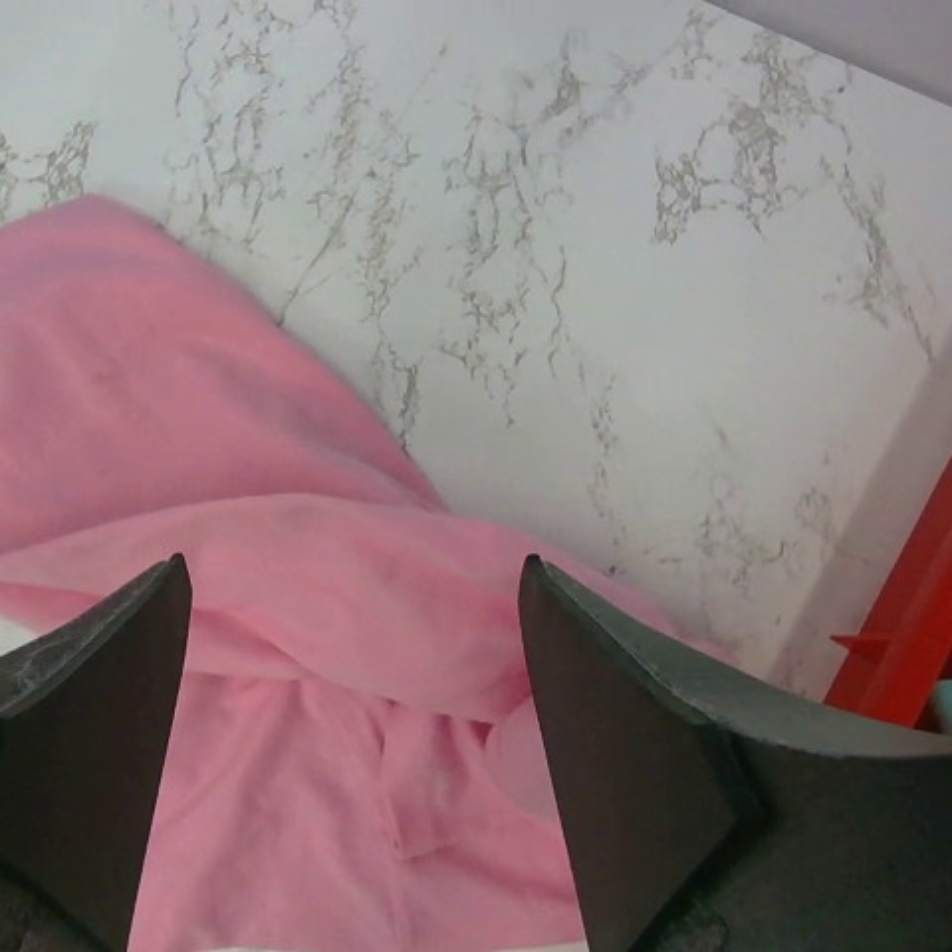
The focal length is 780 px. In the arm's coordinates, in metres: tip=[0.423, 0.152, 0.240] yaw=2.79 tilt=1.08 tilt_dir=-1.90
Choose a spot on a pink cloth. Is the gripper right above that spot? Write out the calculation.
Pink cloth: at (62, 407)
Going straight down, the gripper lands at: (378, 620)
Error right in the image ≈ -0.151 m
Error up in the image ≈ 0.103 m
Image right, in the arm's axes = (cos(yaw), sin(yaw)) = (cos(2.79), sin(2.79)) = (-0.939, 0.344)
Image up, in the arm's axes = (-sin(yaw), cos(yaw)) = (-0.344, -0.939)
Move = error right × image right + error up × image up = -0.151 × (-0.939, 0.344) + 0.103 × (-0.344, -0.939) = (0.106, -0.149) m
Goal = tip + move = (0.423, 0.152) + (0.106, -0.149) = (0.529, 0.003) m
Length of the move = √(0.106² + (-0.149)²) = 0.183 m
Lined up (within 0.02 m)? 0.183 ≥ 0.02, so no
